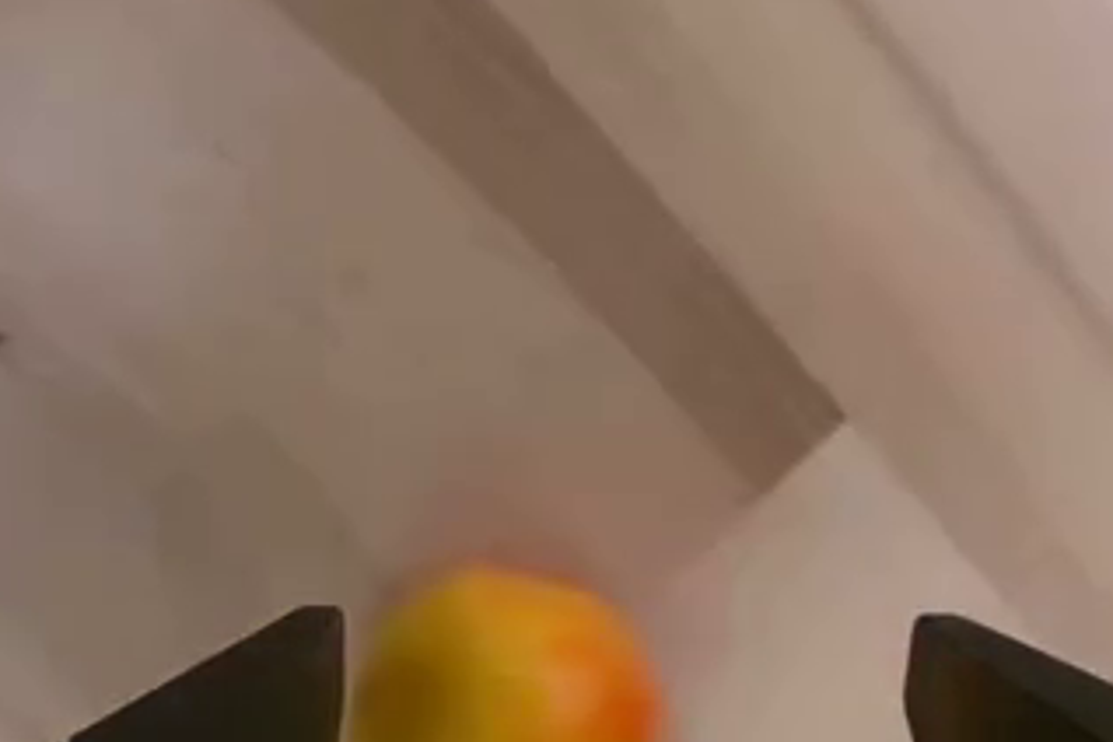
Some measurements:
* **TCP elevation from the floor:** 0.7 inches
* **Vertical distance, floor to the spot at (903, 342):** 0.0 inches
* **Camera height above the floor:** 4.6 inches
